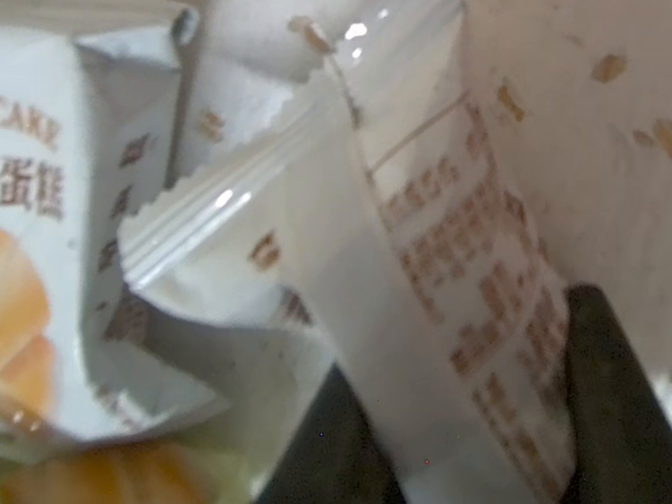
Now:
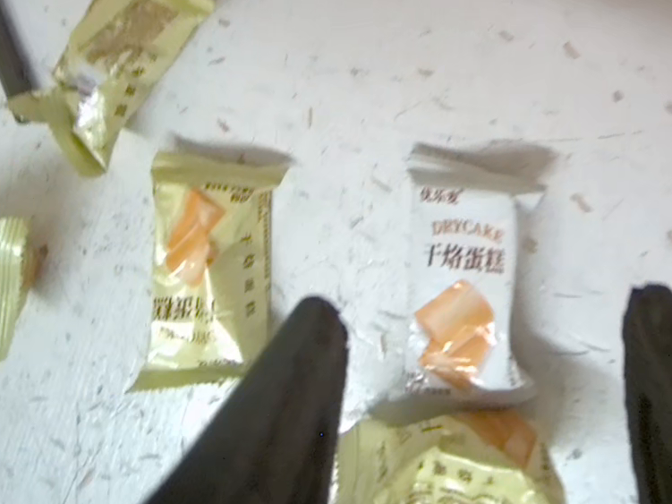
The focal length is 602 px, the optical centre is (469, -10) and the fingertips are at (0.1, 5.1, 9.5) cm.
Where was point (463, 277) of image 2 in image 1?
out of view
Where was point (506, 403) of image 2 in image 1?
[144, 438]
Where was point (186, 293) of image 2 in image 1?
out of view
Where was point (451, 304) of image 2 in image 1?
out of view
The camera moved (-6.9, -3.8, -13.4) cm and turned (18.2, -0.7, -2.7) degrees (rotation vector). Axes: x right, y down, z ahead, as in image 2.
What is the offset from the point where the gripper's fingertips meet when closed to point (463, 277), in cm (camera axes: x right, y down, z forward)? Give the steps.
Same point in image 1: out of view, so can't triangulate
Estimated depth ≈ 21.1 cm
Right of the camera ≈ -0.2 cm
Down from the camera ≈ 9.4 cm
Offset = (right, down, depth) - fingertips = (-0.2, 9.4, 21.1) - (0.1, 5.1, 9.5) = (-0.3, 4.3, 11.6) cm
Between the fingers? no
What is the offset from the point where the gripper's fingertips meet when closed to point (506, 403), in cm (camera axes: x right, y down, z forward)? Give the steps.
Same point in image 1: (144, 438)
Lens distortion: small
Corrected for the turn = (144, 438) rotated by (-18.2, 0.7, 2.7) degrees = (-3, 812)
Parallax in x = -3 - 506 = -509 px
Pixels from centre = -3 - 469 = -472 px
Depth = (focal length · move right - pixels from centre · move ahead) / parallax = (602 · (-6.9) - (-472) · (-13.4)) / (-509) = (-4153.8 - 6324.8) / (-509) = -10478.6 / (-509) = 20.6 cm
Right of the camera ≈ 1.2 cm
Down from the camera ≈ 13.2 cm
Offset = (right, down, depth) - fingertips = (1.2, 13.2, 20.6) - (0.1, 5.1, 9.5) = (1.1, 8.1, 11.1) cm
Between the fingers? no
